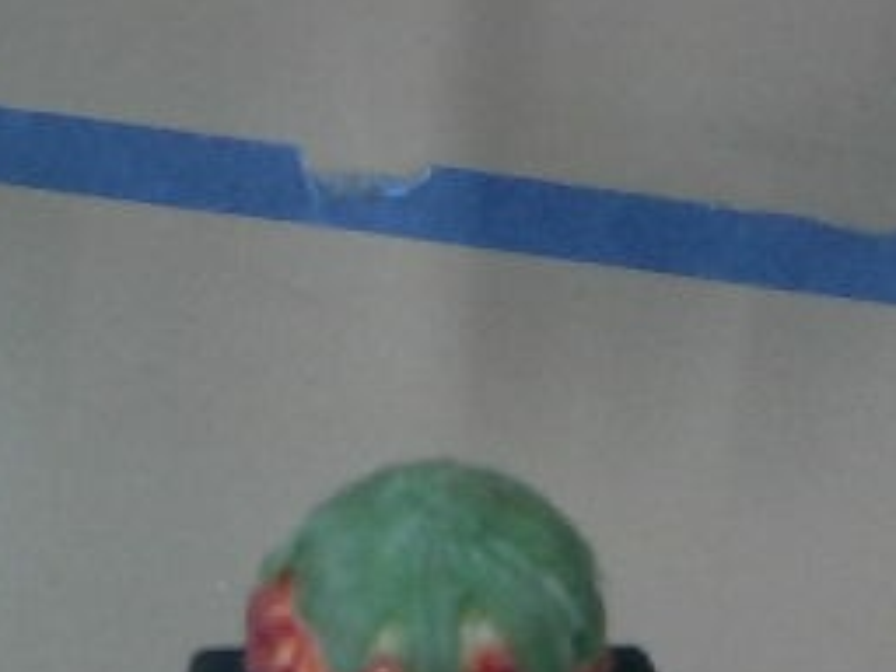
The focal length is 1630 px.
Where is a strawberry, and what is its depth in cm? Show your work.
Location: (425, 652)
Endpoints: (246, 668), (607, 668)
Apparent size = 607 - 246 = 361 px
Actual size ≈ 3.2 cm
Distance = focal length · actual size / apparent size = 1630 · 3.2 / 361 = 14.4 cm
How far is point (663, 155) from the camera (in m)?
0.200
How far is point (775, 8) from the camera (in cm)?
19.6
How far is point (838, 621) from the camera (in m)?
0.216
